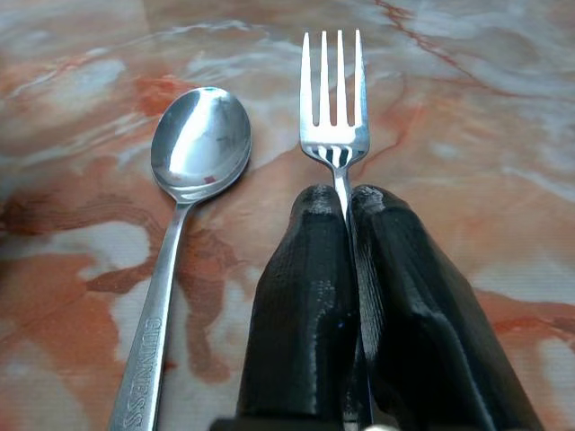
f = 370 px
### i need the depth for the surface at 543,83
~0.203 m.

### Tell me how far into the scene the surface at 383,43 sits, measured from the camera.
~0.246 m.

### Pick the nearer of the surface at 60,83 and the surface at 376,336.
The surface at 376,336.

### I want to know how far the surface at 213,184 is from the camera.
~0.133 m.

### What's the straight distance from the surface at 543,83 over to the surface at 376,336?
~0.208 m.

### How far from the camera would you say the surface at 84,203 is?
~0.141 m.

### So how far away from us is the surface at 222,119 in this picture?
~0.142 m.

